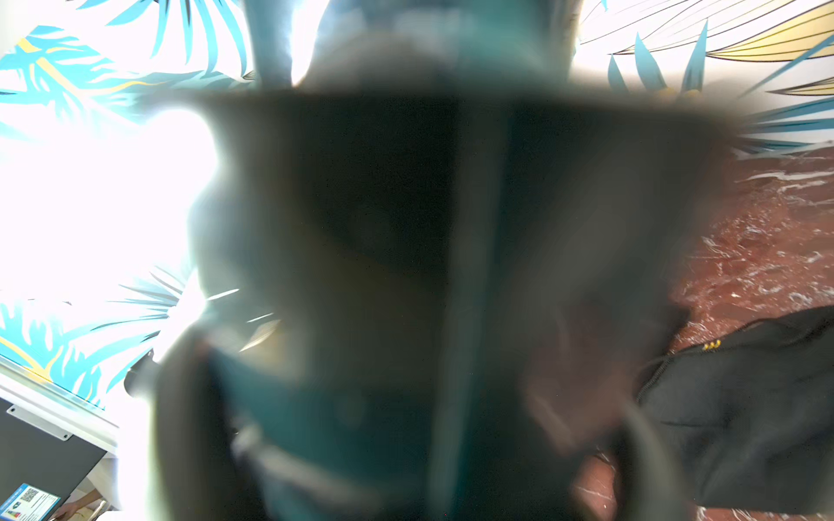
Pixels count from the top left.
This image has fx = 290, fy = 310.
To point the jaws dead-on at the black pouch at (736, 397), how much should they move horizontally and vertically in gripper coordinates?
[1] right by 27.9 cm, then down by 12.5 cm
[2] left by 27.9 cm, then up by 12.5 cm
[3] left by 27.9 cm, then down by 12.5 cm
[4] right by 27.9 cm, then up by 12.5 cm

1

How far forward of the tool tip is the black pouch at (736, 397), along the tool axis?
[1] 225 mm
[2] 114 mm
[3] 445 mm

2

